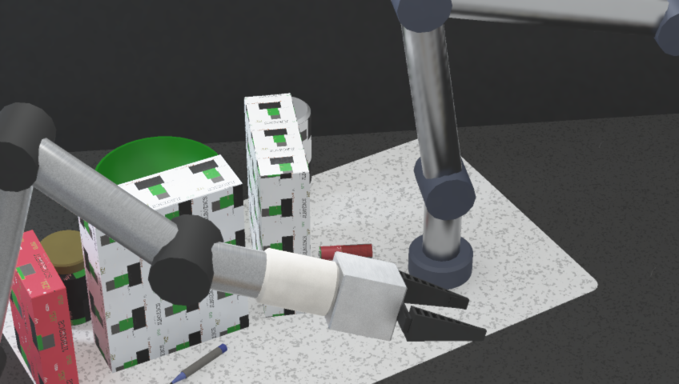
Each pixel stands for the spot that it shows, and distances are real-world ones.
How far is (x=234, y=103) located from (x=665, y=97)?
0.675 metres

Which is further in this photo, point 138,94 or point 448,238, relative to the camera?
point 138,94

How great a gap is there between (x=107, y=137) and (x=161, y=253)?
40.62 inches

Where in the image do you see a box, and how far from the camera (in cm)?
(277,180), 177.3 cm

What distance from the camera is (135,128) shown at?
2.435 meters

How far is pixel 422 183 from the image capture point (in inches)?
73.45

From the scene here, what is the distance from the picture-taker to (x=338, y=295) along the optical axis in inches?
57.78

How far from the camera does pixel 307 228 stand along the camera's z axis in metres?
1.822

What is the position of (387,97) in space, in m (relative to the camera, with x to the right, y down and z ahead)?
(0.074, -0.145, 2.450)

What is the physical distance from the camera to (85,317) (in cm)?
187.5

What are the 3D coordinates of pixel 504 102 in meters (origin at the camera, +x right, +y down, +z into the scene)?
(0.256, -0.138, 2.480)

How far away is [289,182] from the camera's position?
1.777 meters

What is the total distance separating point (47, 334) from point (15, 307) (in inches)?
3.43

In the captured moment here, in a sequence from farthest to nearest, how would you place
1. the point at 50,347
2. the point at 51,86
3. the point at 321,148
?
the point at 51,86
the point at 321,148
the point at 50,347

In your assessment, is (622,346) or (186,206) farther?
(622,346)

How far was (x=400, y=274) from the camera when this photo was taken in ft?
5.108

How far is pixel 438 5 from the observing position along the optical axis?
5.538 ft

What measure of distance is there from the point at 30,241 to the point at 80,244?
0.355ft
